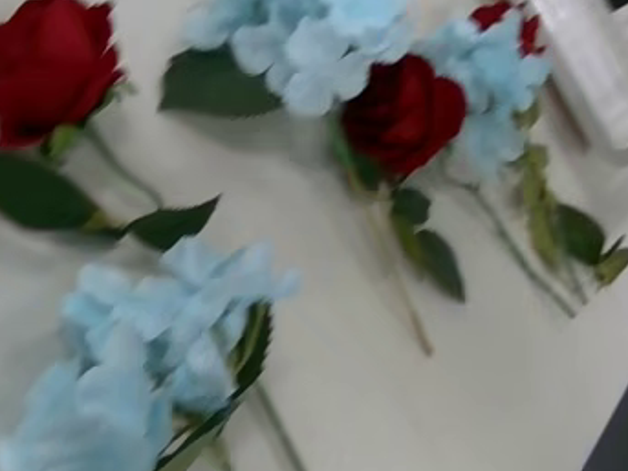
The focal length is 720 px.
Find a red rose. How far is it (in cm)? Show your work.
Location: (57, 57)
Edges: (22, 5), (76, 123)
Apparent span = sqrt((76 - 22)**2 + (123 - 5)**2) = 130 px
True span ~ 6.1 cm
Depth = focal length * true span / apparent span = 720 * 6.1 / 130 = 33.8 cm
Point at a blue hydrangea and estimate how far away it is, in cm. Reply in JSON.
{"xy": [314, 28], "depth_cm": 45.0}
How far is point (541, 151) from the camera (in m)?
0.755
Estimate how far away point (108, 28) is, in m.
0.380
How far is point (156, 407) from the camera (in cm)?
33.2
